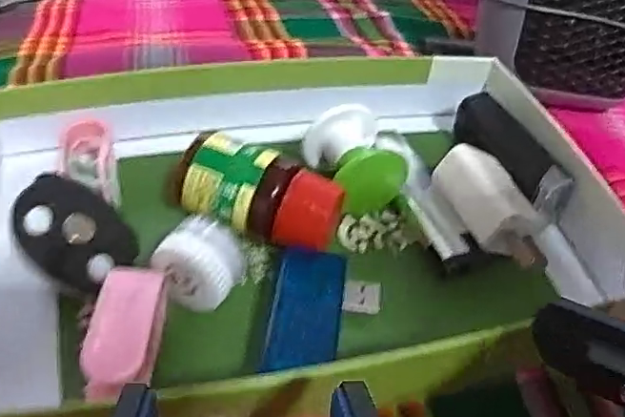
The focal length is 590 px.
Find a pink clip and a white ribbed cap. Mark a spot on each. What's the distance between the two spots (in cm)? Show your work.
Pink clip: at (122, 329), depth: about 16.1 cm
White ribbed cap: at (199, 261), depth: about 17.8 cm
Gap in the image plane: about 2.8 cm
Depth gap = 17.8 - 16.1 = 1.7 cm
Total distance = sqrt(gap in the image plane^2 + depth gap^2) = sqrt(2.8^2 + 1.7^2) = 3.3 cm
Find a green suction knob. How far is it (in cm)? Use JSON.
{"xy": [370, 171], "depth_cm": 21.1}
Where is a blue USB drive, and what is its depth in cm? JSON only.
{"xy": [302, 311], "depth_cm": 18.0}
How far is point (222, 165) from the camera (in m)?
0.201
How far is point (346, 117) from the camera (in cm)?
22.3
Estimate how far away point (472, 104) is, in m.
0.244
